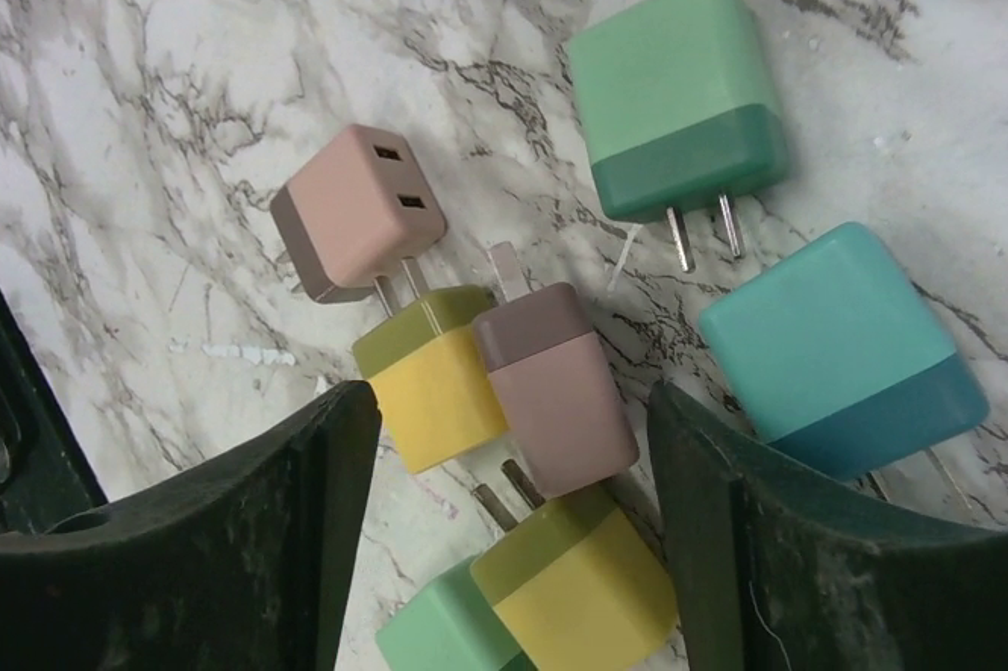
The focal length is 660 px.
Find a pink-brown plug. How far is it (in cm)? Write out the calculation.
Location: (554, 391)
Opposite edges: (491, 385), (599, 342)
Size in the image = √((599 - 491)² + (385 - 342)²) = 116 px
Physical size ≈ 3.0 cm
Distance = focal length × physical size / size in the image = 660 × 3.0 / 116 = 17.1 cm
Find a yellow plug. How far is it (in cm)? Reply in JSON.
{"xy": [584, 588], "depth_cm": 16.6}
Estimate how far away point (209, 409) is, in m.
0.288
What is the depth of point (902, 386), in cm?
12.5
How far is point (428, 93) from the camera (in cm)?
21.1
